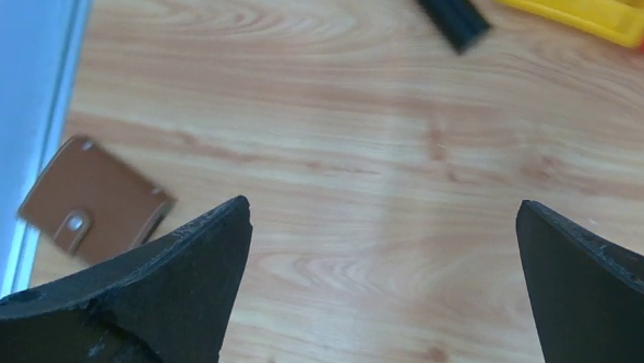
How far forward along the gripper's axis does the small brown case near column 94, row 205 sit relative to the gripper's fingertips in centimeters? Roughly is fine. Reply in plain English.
About 13 cm along the axis.
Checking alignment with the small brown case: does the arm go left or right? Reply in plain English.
Hmm, left.
